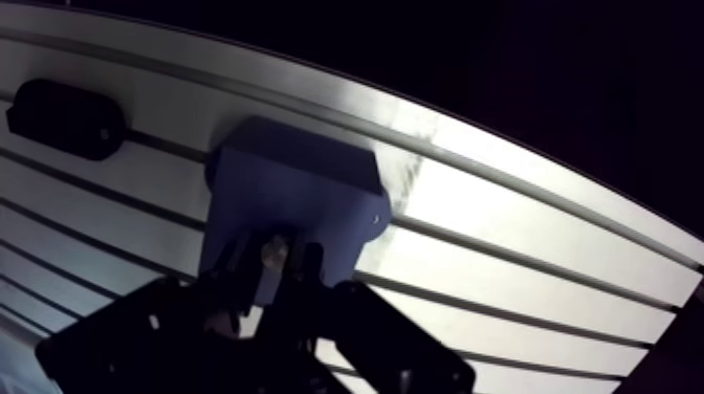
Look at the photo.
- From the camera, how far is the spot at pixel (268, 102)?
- 23.2 centimeters
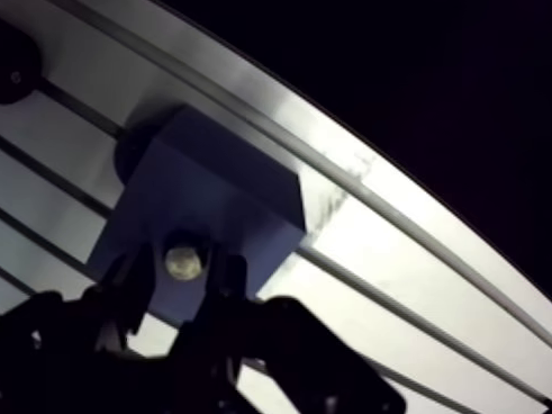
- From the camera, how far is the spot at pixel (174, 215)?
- 17.5 centimeters
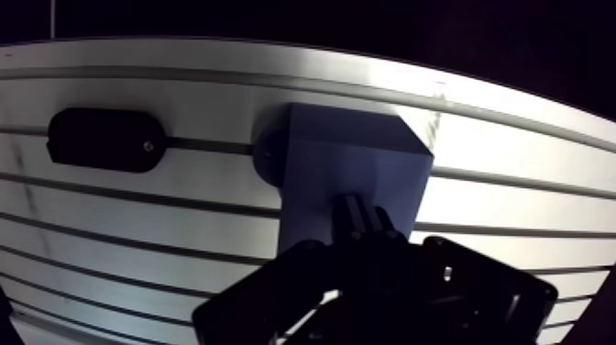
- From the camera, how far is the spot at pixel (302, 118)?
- 19.8 centimeters
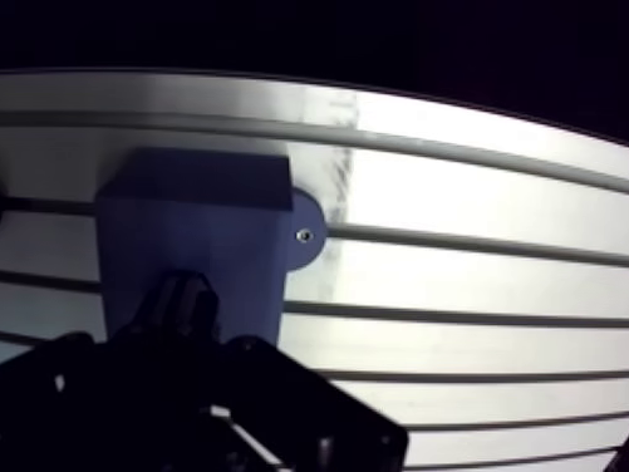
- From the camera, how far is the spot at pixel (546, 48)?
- 91.7 centimeters
